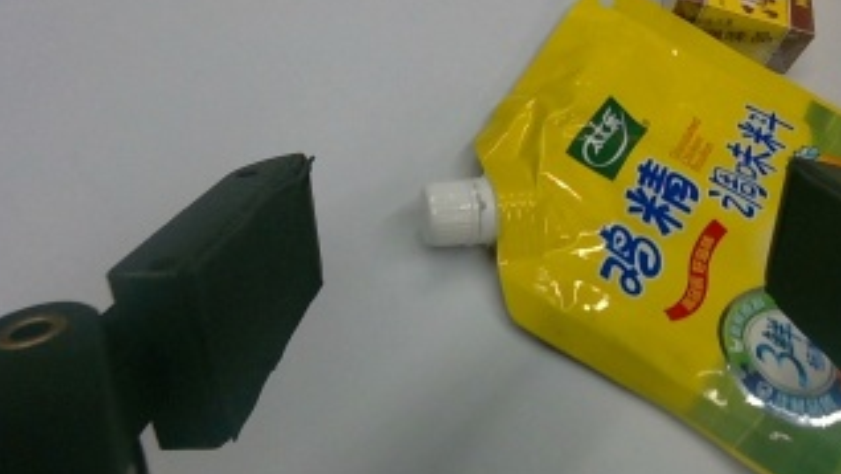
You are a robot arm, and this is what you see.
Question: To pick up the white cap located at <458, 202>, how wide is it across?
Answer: Approximately 21 millimeters.

